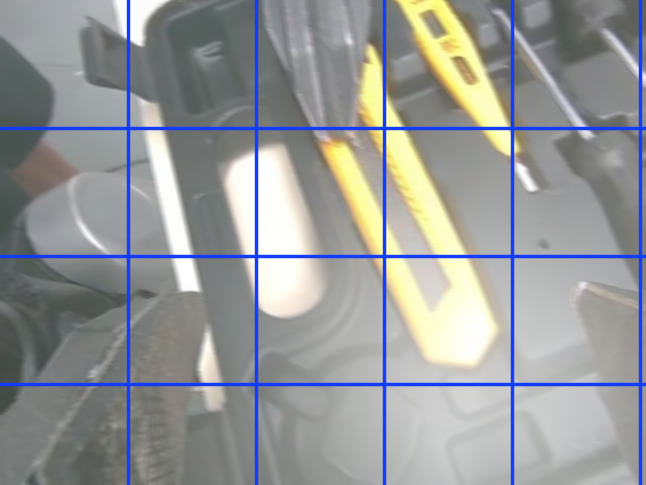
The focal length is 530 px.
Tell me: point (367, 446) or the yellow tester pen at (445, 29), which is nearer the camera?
point (367, 446)
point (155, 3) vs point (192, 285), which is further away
point (155, 3)
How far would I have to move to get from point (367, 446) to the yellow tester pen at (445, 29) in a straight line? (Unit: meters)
0.149 meters
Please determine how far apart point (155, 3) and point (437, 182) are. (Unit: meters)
0.185 meters
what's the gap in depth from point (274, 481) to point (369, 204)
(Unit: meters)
0.031 meters
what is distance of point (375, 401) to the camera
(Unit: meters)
0.150 meters
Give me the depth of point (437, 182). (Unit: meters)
0.171 meters
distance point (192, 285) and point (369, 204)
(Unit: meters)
0.070 meters
